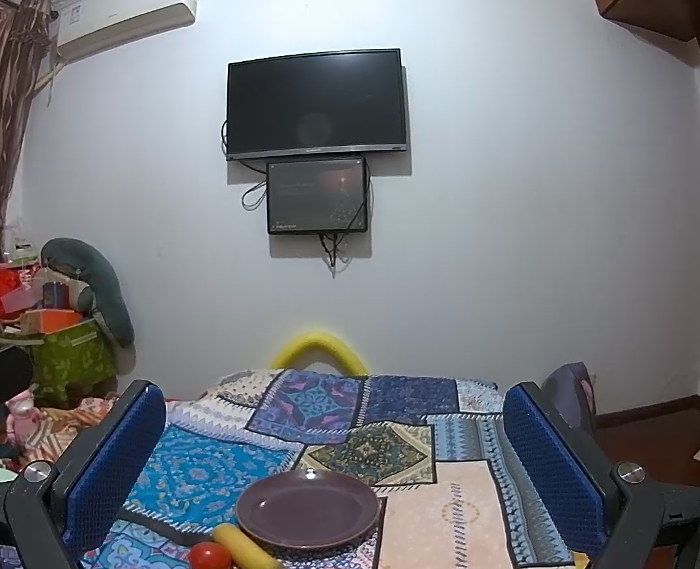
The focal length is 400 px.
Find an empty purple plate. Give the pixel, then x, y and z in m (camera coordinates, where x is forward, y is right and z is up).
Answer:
(308,508), at (0.504, -0.056, -0.316)

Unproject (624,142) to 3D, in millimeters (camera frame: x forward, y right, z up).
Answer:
(1432, 1255, 632)

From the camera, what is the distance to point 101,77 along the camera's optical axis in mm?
1569

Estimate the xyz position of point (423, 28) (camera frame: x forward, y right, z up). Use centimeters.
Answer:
(144.3, 32.5, 108.4)

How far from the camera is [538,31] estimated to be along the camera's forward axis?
55.10 inches

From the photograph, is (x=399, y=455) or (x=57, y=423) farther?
(x=57, y=423)

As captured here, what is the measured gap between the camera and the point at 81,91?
62.39 inches

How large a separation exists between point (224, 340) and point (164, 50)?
55.27 inches

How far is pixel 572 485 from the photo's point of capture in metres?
0.07

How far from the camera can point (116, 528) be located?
0.40 metres

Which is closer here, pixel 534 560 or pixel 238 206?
pixel 534 560

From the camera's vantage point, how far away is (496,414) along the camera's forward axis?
0.74 metres

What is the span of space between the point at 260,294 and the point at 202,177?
1.842 feet

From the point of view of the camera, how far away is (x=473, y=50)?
1440 millimetres

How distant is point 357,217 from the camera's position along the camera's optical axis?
150.0 cm

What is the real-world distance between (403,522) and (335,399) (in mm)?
409

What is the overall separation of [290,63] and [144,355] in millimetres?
1464
